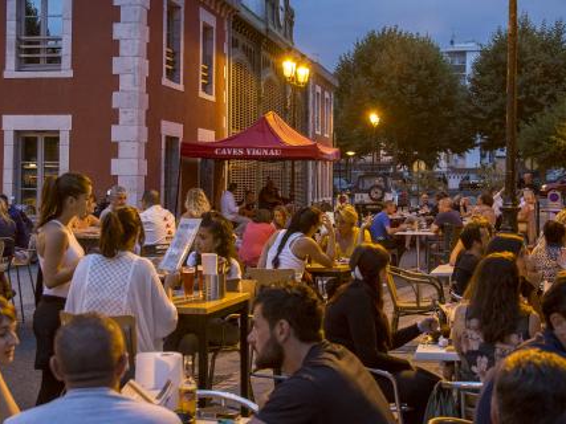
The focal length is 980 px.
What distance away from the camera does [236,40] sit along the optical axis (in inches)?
1015

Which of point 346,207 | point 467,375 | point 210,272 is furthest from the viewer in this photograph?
point 346,207

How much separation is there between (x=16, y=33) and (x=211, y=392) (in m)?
15.7

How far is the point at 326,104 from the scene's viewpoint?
136 ft

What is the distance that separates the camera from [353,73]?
56.6 m

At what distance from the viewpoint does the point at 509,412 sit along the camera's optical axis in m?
2.58

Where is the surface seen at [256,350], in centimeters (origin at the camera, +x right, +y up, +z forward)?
(-10, -52, 364)

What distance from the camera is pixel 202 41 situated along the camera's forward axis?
890 inches

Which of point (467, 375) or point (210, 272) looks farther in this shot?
point (210, 272)

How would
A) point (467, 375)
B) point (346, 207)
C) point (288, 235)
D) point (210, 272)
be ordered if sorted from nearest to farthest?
point (467, 375) < point (210, 272) < point (288, 235) < point (346, 207)

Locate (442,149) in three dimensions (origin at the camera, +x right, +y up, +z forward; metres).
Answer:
(8.61, 3.41, 53.34)

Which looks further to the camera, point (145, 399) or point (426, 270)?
point (426, 270)

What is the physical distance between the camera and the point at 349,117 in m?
54.7

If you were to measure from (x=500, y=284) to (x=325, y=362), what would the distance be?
2.01 meters

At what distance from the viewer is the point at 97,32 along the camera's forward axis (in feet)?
60.5

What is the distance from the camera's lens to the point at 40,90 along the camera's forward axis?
1864 centimetres

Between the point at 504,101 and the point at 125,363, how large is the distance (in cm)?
4977

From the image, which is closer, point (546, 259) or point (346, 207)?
point (546, 259)

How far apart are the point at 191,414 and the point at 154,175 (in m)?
15.5

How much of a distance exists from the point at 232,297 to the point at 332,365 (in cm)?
380

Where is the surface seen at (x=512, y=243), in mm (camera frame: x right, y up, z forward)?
(1770, -241, 7619)

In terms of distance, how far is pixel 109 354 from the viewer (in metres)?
3.01

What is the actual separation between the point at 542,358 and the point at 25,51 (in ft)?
57.8
